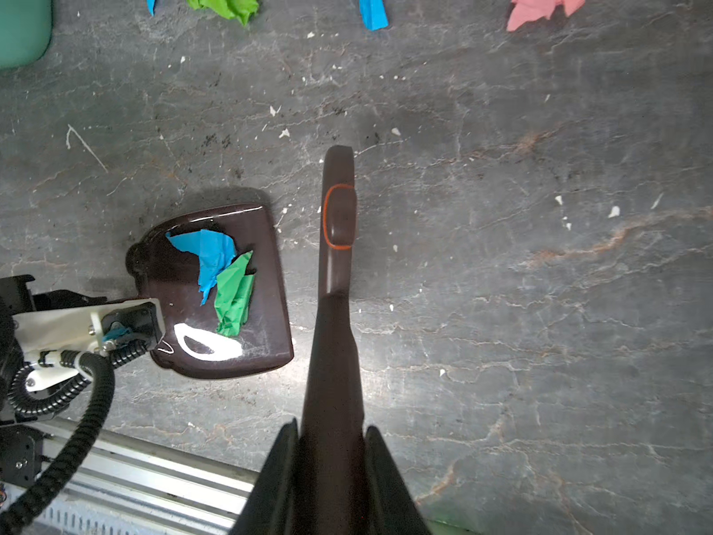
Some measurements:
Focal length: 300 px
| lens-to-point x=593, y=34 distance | 11.0 inches |
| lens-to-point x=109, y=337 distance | 7.6 inches |
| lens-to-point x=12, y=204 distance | 12.7 inches |
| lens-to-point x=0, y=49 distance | 10.8 inches |
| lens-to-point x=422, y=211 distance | 11.8 inches |
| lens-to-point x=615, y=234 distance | 11.5 inches |
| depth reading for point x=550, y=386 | 12.0 inches |
